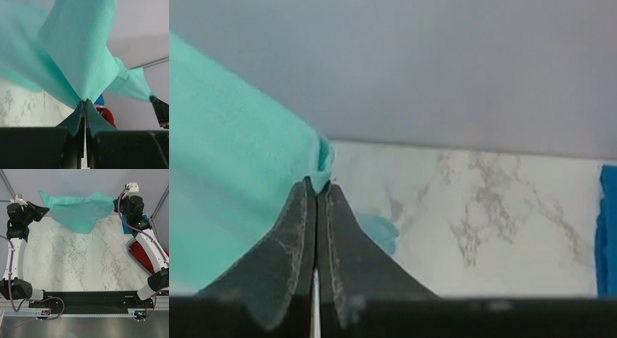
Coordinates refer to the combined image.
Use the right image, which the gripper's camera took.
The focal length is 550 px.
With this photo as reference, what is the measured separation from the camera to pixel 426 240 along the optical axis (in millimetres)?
585

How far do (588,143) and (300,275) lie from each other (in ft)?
1.817

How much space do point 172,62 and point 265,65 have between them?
1.270 ft

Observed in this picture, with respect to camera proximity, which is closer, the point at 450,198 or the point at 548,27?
the point at 548,27

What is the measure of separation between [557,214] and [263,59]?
0.342 m

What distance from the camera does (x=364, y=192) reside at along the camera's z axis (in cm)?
62.1

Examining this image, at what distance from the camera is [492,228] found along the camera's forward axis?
1.921 ft

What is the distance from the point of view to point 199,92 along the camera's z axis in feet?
0.615

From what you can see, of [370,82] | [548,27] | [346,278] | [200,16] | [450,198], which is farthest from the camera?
[450,198]

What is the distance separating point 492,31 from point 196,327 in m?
0.480

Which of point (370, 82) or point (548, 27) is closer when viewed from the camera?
point (548, 27)

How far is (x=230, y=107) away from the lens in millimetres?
184

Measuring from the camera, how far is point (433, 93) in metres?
0.567

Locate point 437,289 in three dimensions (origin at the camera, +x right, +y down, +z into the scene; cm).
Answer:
(4.2, 11.6, 55.6)

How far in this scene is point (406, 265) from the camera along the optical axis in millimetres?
571

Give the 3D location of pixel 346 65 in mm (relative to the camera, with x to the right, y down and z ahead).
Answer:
(-47, -105, 549)

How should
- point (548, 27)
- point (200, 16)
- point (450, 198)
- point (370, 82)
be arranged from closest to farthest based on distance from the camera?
point (548, 27) < point (200, 16) < point (370, 82) < point (450, 198)

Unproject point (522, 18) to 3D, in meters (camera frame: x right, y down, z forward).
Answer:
(0.107, -0.126, 0.467)

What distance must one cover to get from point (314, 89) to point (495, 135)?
20.3 centimetres

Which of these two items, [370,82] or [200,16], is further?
[370,82]

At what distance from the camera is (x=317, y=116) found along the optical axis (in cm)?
63.1

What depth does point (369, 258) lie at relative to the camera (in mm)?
97

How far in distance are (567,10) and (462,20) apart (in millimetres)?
83
